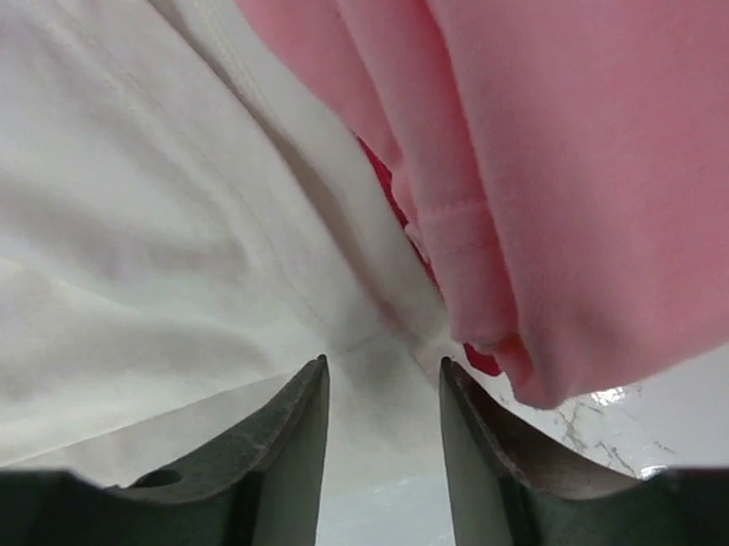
Do we move right or left to line up with the pink cloth seen at <604, 138>? Answer: right
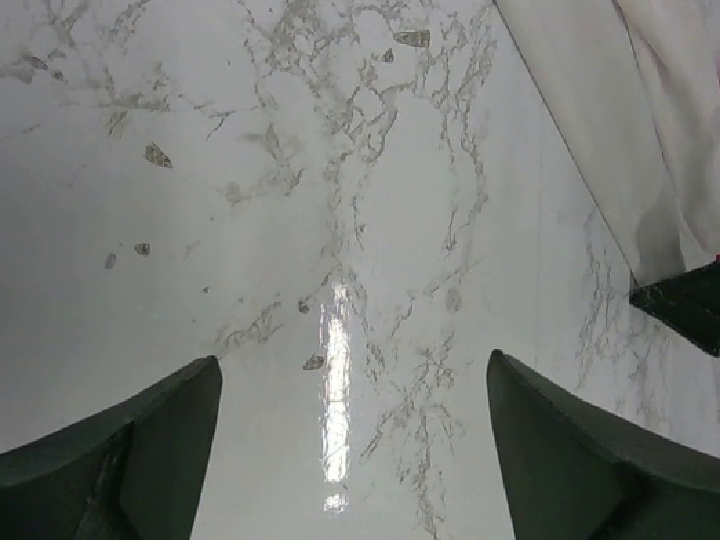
Do we move right or left to line up with the cloth seen at <622, 61>? Answer: right
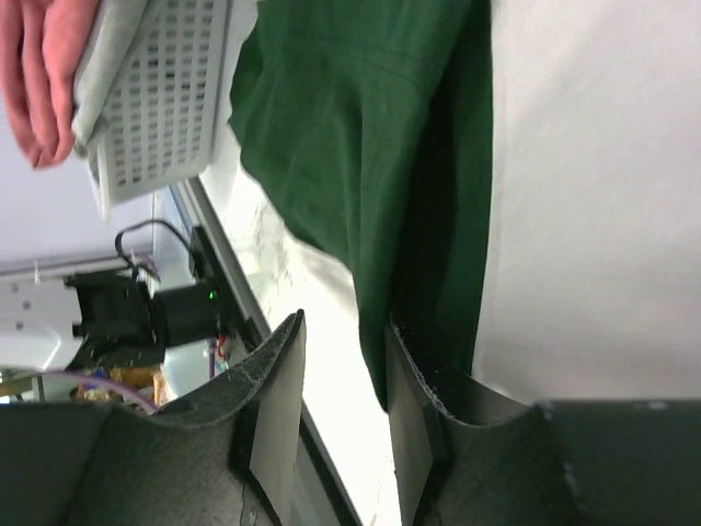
Do we move right or left to line up with the pink cloth seen at <45, 33>? Answer: left
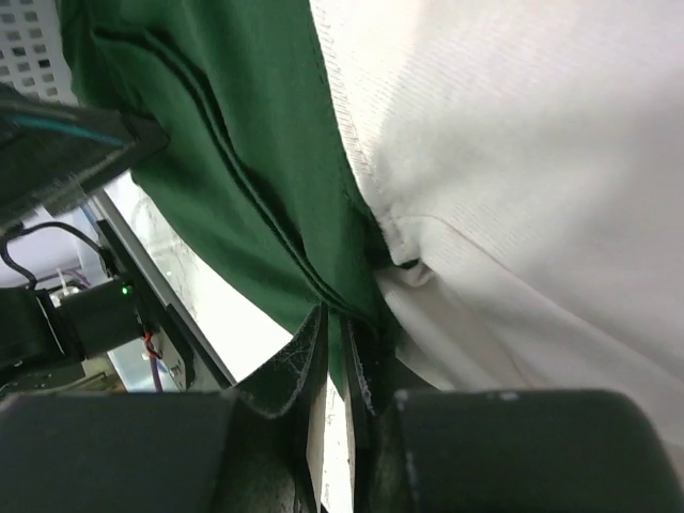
Do we move right or left to line up with the cloth seen at <511, 130>? Answer: right
